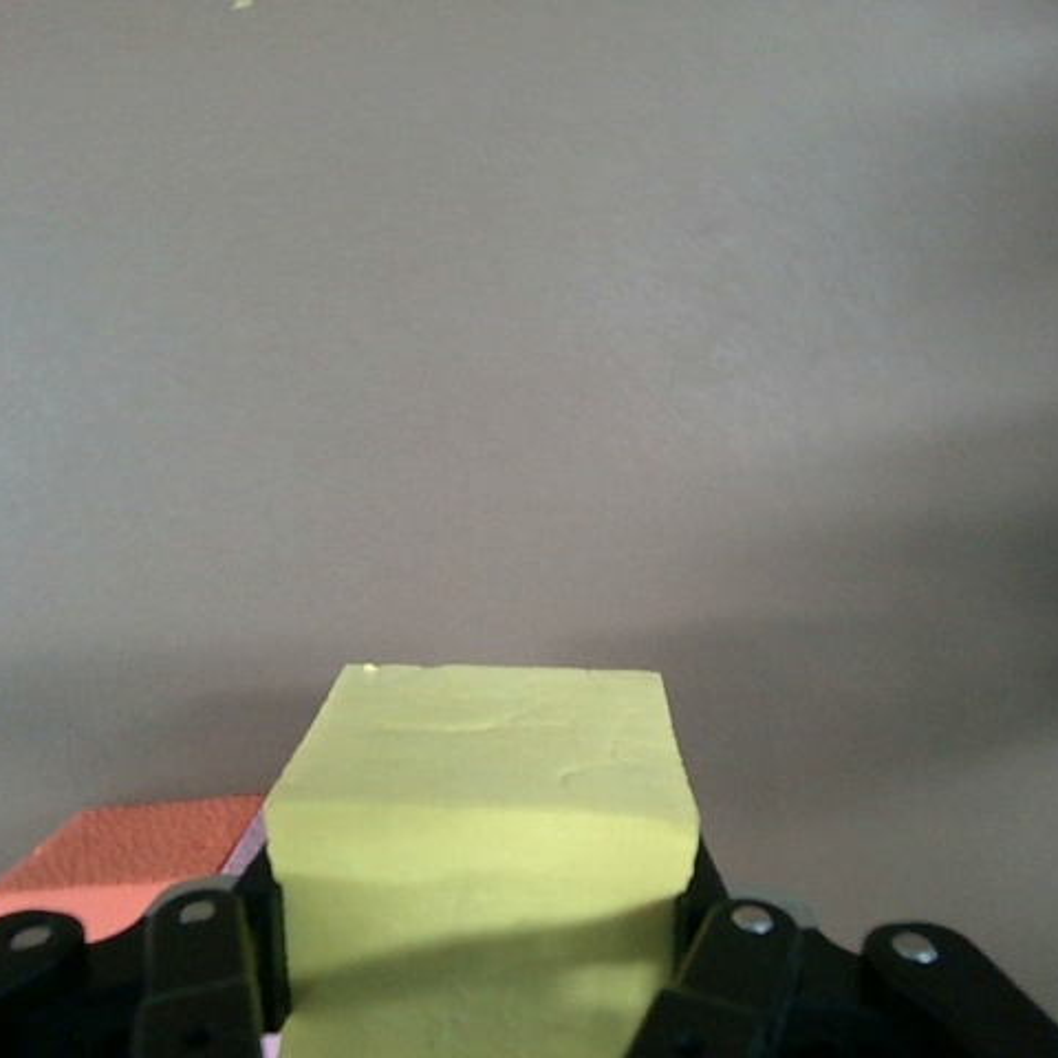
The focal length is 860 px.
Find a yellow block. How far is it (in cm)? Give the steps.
Pixel: (483, 827)
Edge pixels: (272, 861), (693, 861)
Size in the image = 693 − 272 = 421 px
Physical size ≈ 6.2 cm
Depth = focal length × physical size ÷ size in the image = 860 × 6.2 ÷ 421 = 12.7 cm
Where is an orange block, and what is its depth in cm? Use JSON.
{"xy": [106, 865], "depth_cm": 22.2}
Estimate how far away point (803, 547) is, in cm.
28.2
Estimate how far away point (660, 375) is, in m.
0.274
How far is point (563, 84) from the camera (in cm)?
26.5
